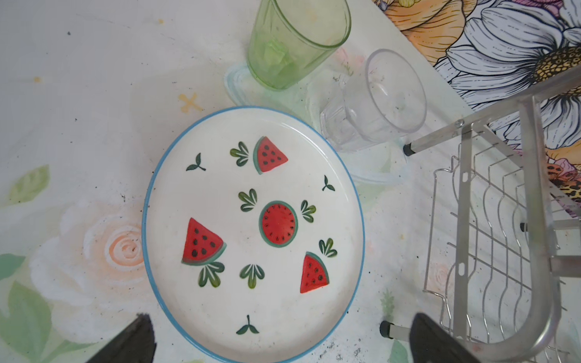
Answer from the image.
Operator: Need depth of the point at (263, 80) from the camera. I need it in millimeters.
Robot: Its depth is about 284 mm.
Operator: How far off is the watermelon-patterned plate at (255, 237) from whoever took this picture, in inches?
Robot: Depth: 9.1 in.
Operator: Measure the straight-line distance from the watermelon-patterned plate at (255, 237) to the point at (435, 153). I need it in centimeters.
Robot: About 33.5 cm apart.
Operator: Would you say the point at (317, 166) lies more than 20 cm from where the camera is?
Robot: Yep
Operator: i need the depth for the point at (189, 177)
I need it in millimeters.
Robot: Looks like 213 mm.
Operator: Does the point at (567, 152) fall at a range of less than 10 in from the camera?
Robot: Nope
